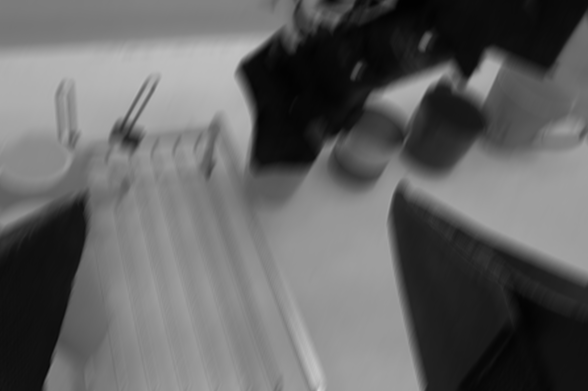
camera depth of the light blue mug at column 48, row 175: 0.385 meters
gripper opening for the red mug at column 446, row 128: 0.083 meters
